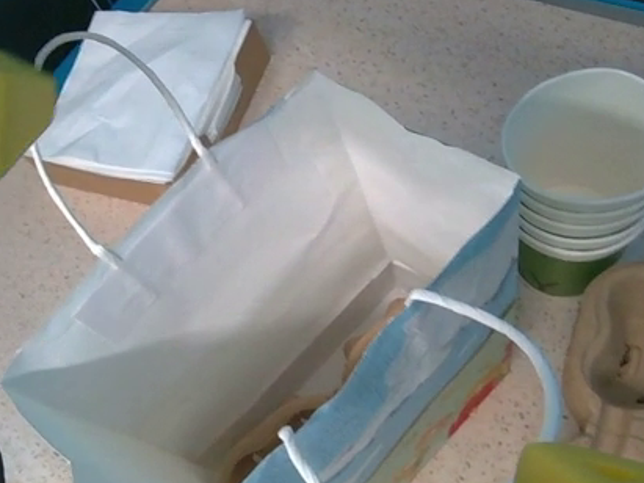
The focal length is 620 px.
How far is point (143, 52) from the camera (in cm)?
66.3
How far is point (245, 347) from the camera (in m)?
0.402
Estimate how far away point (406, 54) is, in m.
0.619
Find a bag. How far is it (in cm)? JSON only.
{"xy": [215, 319], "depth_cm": 36.4}
